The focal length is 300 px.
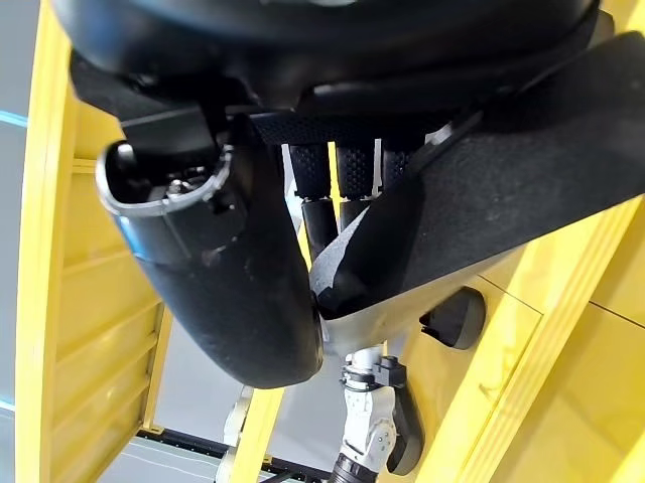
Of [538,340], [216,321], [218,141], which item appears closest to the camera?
[218,141]

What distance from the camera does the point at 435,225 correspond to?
8.8cm

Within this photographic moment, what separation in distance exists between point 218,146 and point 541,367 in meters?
0.58

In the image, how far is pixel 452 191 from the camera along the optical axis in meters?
0.08

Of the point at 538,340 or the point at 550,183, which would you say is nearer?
the point at 550,183

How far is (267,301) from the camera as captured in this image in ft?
0.28

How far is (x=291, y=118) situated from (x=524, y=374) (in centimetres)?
54.8

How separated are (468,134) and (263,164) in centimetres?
5.0

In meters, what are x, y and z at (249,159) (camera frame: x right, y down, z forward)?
(-0.015, -0.020, 0.066)

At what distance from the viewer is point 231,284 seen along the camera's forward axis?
78 mm

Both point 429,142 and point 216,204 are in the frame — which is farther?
point 429,142

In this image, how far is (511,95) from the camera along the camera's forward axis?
0.07 m

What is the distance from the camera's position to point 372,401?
420 millimetres

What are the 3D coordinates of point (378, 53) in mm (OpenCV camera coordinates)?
(9, -32, 48)

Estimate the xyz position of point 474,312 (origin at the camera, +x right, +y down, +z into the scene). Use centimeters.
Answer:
(30.7, 12.0, 60.3)

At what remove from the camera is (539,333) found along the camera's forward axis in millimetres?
458

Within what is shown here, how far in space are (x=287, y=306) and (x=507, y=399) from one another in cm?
54.9

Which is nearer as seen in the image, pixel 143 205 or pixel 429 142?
pixel 143 205

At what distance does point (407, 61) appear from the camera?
5.0cm

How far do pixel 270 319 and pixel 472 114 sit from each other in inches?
3.01

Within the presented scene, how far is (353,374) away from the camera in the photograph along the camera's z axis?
0.43 m

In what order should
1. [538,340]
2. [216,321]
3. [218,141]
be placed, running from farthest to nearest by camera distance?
[538,340] → [216,321] → [218,141]
